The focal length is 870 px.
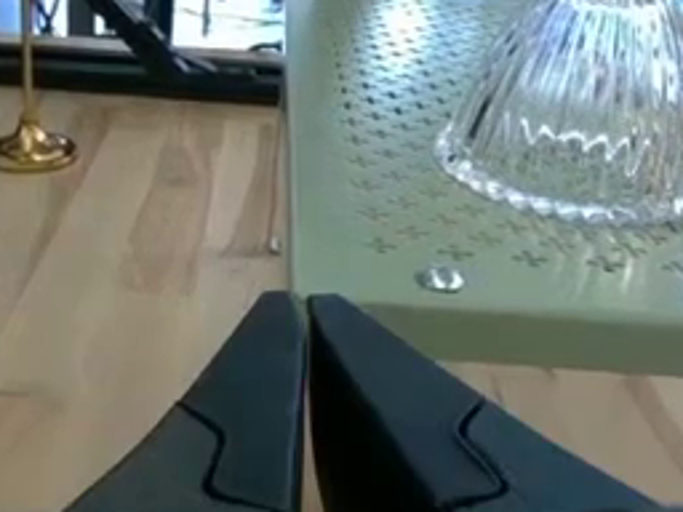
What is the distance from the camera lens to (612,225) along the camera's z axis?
209 mm

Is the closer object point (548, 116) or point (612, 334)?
point (612, 334)

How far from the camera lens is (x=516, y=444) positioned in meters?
0.07

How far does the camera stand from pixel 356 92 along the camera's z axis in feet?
0.92

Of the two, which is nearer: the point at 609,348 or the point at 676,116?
the point at 609,348

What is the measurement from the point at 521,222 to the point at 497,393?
22.2cm

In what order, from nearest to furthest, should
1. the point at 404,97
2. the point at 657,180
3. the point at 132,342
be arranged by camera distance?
1. the point at 657,180
2. the point at 404,97
3. the point at 132,342

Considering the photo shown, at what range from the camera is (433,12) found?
1.314ft

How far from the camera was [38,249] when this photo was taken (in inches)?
19.20

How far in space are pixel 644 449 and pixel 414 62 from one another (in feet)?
0.64

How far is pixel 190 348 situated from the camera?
1.375ft

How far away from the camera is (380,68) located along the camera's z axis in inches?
12.19

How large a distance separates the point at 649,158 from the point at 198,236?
34.8 cm

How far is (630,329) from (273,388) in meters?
0.11

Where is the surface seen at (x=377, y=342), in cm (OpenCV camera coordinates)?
(0.3, 0.9, 9.2)

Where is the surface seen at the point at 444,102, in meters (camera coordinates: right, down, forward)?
(0.032, -0.049, 0.280)

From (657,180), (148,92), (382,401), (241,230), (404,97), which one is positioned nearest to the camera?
(382,401)

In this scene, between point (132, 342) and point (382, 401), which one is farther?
point (132, 342)

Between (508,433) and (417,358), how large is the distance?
0.054 feet

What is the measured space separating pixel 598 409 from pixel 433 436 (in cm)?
35.8

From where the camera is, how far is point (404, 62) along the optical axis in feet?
1.05

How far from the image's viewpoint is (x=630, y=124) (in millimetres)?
215

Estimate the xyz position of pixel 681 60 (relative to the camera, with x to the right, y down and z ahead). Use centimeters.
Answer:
(8.3, -4.8, 22.1)
